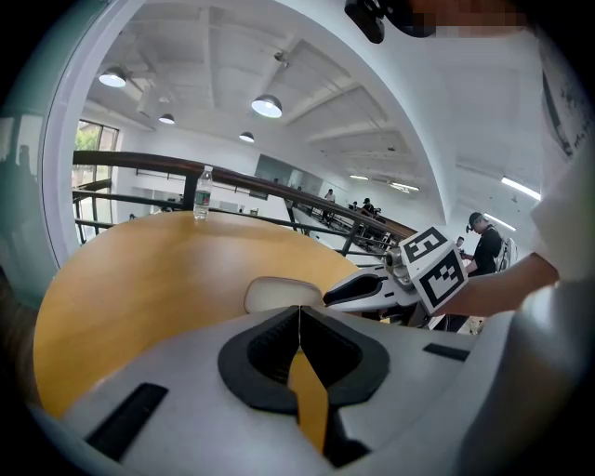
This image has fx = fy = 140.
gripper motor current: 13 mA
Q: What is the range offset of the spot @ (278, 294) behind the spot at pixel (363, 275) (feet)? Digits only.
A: 0.1
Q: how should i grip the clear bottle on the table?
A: hold it gently around the middle and keep it upright so you don't crush it or tip it over.
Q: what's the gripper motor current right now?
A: the gripper motor current reads 13 mA.
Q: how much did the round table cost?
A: can't tell from a photo
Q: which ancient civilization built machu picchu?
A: the inca built machu picchu in the 15th century.
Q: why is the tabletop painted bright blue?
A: it isn't blue, the tabletop is a yellowish wood colour.
